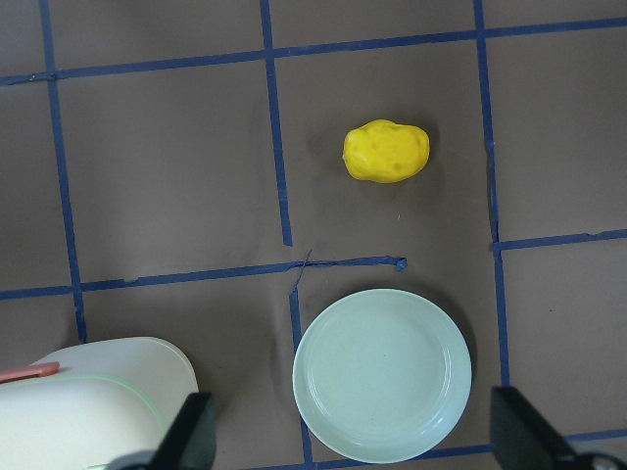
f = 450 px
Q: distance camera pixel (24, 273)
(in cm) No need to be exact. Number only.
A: 51
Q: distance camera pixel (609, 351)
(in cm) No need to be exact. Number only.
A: 53
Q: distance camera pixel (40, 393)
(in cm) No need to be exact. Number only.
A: 35
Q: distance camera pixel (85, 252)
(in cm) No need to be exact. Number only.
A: 51
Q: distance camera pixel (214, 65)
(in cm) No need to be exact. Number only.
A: 50
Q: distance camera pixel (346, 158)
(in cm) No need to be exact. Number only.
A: 47
